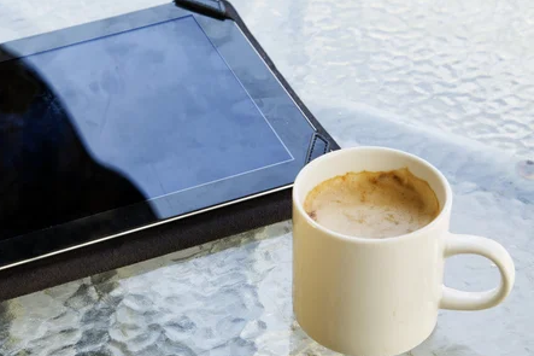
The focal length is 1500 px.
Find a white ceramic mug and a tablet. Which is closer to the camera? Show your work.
White ceramic mug: at (380, 268), depth ~ 72.4 cm
Tablet: at (76, 138), depth ~ 88.4 cm
Comparison: 72.4 < 88.4
Closer to the camera: white ceramic mug
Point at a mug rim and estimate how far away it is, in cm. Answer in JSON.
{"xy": [373, 239], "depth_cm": 72.4}
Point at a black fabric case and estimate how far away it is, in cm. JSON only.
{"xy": [62, 262], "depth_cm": 82.6}
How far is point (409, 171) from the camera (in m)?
0.767
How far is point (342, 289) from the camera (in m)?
0.736
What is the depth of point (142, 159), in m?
0.867
